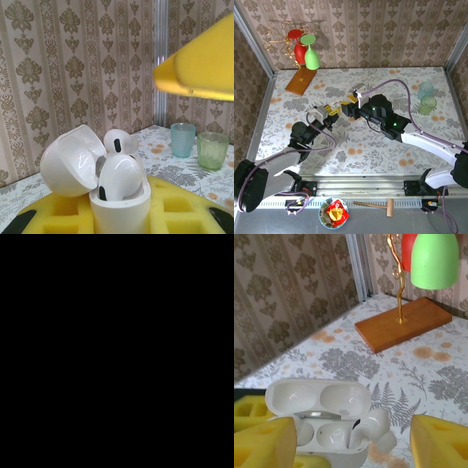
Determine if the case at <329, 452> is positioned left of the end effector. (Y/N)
Y.

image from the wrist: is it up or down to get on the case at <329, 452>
Down.

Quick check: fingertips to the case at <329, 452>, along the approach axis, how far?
2.2 cm.

